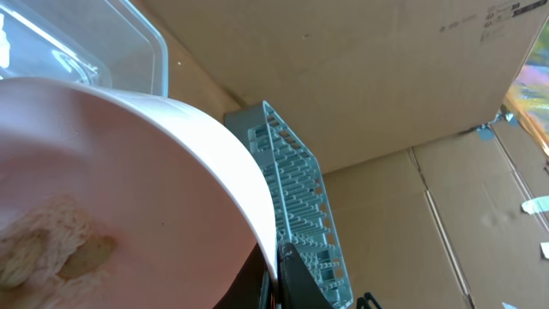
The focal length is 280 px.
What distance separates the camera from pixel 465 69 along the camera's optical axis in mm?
806

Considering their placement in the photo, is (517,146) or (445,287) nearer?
(445,287)

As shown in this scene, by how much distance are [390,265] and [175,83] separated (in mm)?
1002

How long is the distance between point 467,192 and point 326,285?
67.1 cm

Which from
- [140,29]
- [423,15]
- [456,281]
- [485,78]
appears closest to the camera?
[140,29]

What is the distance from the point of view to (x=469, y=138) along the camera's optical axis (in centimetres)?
114.1

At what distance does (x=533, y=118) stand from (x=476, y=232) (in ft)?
1.676

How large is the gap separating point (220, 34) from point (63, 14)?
33.0 centimetres

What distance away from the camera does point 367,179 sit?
121.7cm

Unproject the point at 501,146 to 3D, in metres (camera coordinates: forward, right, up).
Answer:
(1.093, 0.895, 0.036)

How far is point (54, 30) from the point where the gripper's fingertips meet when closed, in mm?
360

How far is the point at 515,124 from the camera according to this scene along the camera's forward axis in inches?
43.48

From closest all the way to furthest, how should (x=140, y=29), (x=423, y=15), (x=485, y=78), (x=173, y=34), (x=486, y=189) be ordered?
(x=140, y=29)
(x=173, y=34)
(x=423, y=15)
(x=485, y=78)
(x=486, y=189)

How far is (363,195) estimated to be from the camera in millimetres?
1196

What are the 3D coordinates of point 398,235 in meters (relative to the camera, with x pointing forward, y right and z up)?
(1.095, 0.485, -0.316)

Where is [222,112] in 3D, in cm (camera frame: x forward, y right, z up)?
(66.3, -12.6, 10.1)

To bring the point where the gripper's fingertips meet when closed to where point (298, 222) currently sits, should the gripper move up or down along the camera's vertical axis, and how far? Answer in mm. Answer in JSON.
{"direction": "down", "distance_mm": 172}

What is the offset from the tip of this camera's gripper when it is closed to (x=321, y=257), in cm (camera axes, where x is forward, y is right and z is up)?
(84.0, 15.5, -30.8)

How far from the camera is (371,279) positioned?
1.067 meters

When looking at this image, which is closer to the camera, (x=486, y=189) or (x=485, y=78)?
(x=485, y=78)

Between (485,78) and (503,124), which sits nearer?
(485,78)

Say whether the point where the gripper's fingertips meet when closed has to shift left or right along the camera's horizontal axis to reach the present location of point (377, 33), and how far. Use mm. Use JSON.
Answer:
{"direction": "right", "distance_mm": 236}

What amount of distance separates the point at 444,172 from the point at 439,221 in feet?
0.663

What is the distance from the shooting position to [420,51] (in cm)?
71.4

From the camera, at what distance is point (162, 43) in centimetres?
32.1

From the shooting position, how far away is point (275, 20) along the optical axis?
0.568m

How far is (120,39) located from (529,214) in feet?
4.330
